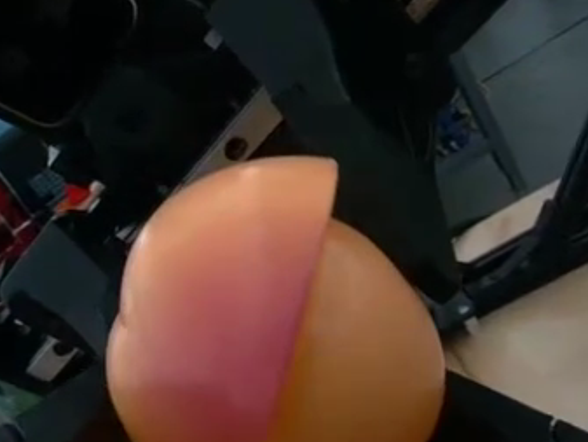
(1) how far away is the peach-coloured toy fruit from the camera in this shot
In inches, please. Answer in JSON.
Solution: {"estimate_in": 2.8}
(2) Quick one: in the hand's frame, is the peach-coloured toy fruit up or down from the tool line, and how far in inches? Answer in JSON. Use signs: + is down.
Solution: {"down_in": -0.9}
